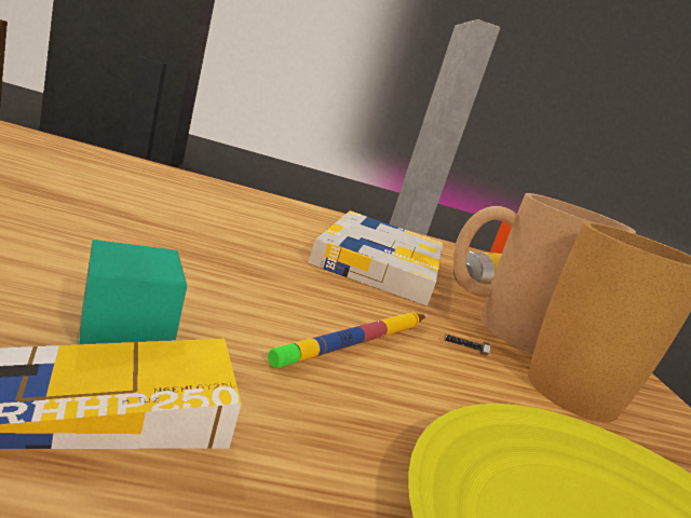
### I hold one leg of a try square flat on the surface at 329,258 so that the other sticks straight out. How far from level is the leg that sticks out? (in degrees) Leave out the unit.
0

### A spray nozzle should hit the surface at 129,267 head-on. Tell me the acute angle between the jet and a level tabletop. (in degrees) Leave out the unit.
90

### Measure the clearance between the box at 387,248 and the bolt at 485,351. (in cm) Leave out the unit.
5

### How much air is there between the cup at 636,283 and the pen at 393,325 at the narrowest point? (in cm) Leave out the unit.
7

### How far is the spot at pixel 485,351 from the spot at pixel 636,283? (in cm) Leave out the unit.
11

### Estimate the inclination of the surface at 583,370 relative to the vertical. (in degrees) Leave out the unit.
6

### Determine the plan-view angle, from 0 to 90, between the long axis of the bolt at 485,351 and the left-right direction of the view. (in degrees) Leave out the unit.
3

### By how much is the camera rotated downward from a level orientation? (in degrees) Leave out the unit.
18

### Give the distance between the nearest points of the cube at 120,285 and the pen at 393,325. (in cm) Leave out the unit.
5

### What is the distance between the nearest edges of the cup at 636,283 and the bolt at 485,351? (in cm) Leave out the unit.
3

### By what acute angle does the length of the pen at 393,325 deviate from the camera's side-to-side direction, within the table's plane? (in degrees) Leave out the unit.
49

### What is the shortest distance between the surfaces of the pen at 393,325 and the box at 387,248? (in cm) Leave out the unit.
3

